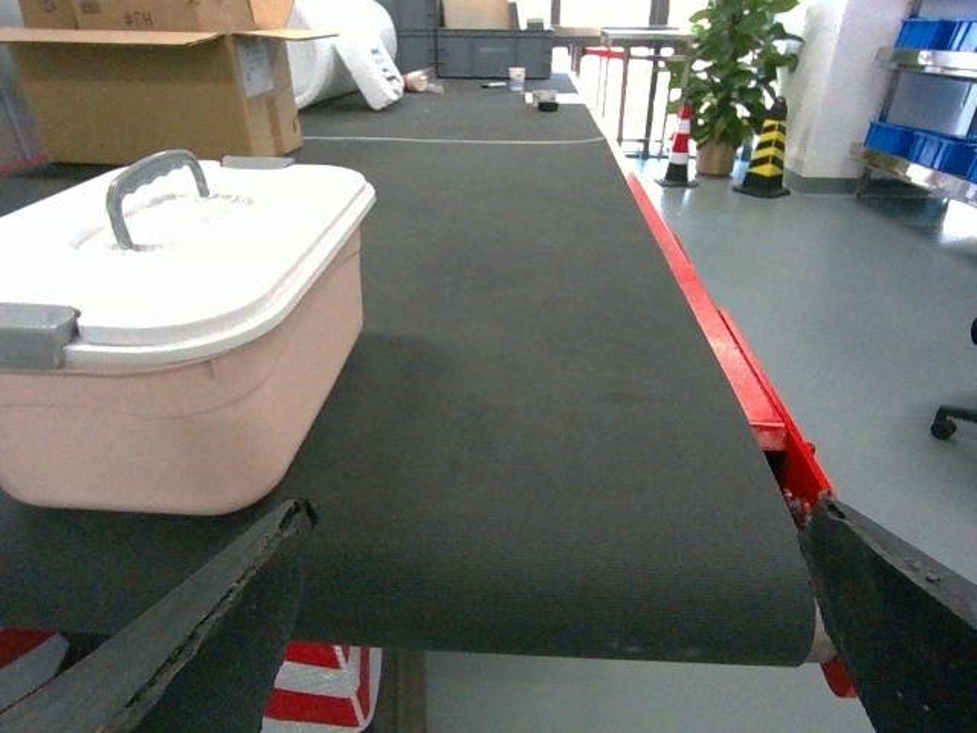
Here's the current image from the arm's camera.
Looking at the image, is the box at 170,397 situated on the gripper's left or right?
left
From this vantage point, how far off is the box at 170,397, in millimetres?
about 328 millimetres
